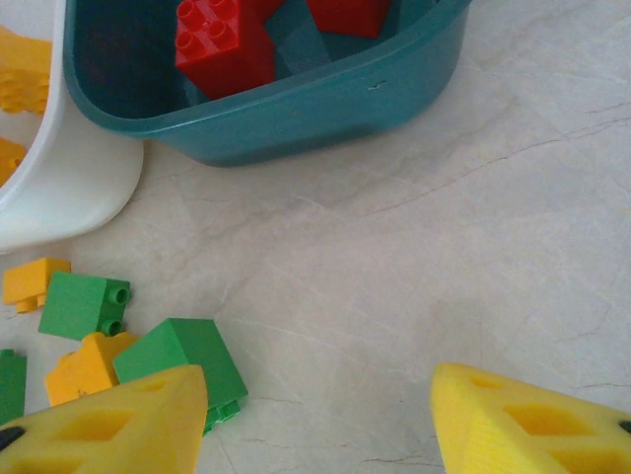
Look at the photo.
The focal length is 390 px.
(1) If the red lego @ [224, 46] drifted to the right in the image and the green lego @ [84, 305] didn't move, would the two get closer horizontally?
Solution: No
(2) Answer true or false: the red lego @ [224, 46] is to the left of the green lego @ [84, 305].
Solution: False
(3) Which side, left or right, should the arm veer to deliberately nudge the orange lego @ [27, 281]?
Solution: Left
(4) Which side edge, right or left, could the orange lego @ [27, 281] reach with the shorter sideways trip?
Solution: Left
